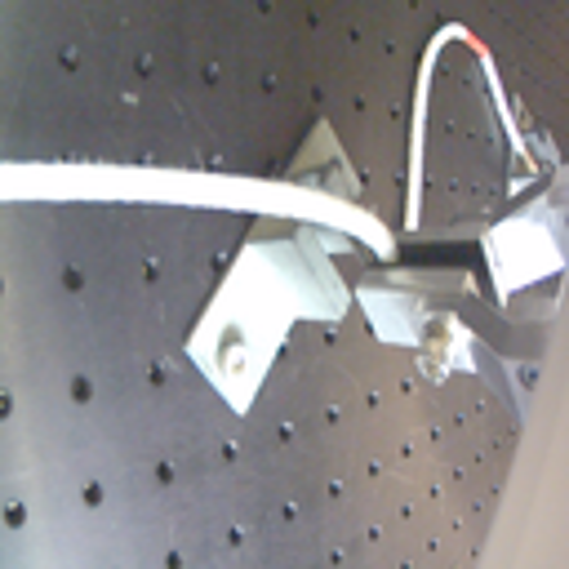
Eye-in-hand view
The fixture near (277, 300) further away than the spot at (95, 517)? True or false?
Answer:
True.
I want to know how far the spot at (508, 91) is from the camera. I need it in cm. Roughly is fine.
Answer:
About 31 cm.
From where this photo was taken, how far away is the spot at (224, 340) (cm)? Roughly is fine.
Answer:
About 16 cm.
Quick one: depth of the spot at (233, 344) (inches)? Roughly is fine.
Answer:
About 6 in.
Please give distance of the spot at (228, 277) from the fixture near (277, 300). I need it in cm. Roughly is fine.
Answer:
About 2 cm.
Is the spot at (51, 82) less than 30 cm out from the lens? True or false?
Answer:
True.
